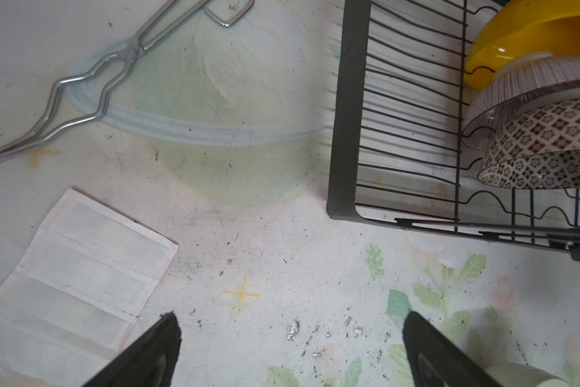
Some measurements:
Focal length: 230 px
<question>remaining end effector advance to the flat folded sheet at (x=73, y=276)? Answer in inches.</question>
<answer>2.7 inches</answer>
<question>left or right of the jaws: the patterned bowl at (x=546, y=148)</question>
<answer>right</answer>
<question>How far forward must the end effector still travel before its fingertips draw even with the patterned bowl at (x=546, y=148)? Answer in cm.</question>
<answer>12.0 centimetres</answer>
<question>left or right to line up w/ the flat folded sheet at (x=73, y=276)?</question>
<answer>left</answer>
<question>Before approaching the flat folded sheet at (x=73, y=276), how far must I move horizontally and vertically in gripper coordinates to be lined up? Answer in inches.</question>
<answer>left by 6.4 inches, then down by 1.5 inches</answer>
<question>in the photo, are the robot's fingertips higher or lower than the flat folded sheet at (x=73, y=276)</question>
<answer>lower</answer>
